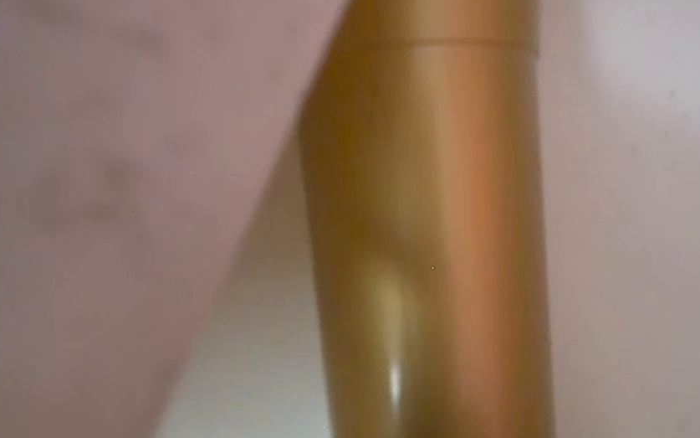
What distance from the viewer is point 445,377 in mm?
66

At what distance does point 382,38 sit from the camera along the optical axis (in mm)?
63

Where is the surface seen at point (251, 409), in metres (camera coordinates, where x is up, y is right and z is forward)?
(-0.036, -0.018, 0.122)

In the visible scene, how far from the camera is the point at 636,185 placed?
92 millimetres

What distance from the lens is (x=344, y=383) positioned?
2.89 inches

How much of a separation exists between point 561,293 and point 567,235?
10 mm

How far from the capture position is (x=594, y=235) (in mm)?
95

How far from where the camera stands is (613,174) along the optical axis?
0.093 meters

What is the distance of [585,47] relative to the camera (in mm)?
94

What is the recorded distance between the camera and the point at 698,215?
0.289 ft

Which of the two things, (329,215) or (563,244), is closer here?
(329,215)

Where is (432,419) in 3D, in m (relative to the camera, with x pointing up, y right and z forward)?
(-0.022, 0.010, 0.067)

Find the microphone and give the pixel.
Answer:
(445, 203)

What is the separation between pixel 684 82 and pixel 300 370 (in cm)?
8.9

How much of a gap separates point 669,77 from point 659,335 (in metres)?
0.043

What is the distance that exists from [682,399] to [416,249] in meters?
0.064

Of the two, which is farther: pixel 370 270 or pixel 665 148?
pixel 665 148
